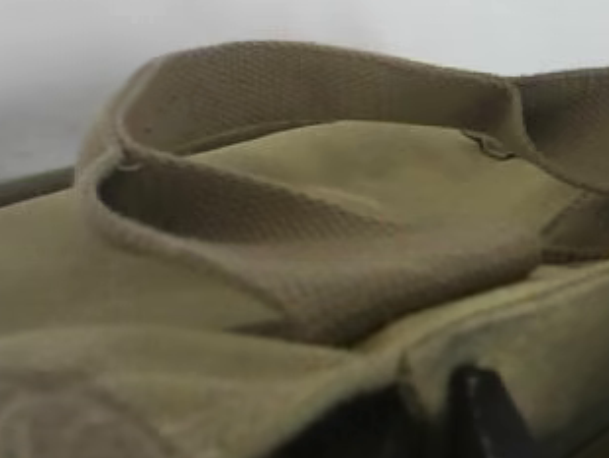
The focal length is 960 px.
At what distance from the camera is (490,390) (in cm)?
10.8

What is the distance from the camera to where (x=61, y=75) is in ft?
0.874

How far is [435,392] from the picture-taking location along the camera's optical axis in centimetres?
10.7

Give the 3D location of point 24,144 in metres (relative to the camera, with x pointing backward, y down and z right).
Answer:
(-0.260, -0.022, -0.072)

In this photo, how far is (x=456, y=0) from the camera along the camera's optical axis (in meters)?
0.362

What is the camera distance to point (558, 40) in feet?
1.324

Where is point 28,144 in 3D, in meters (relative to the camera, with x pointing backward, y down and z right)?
(-0.261, -0.022, -0.071)

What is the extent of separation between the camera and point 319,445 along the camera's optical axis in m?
0.097

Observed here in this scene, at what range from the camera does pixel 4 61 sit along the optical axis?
25.9 centimetres

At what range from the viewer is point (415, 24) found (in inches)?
13.58

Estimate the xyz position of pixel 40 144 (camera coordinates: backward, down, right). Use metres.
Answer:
(-0.262, -0.022, -0.068)

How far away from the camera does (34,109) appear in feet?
0.860
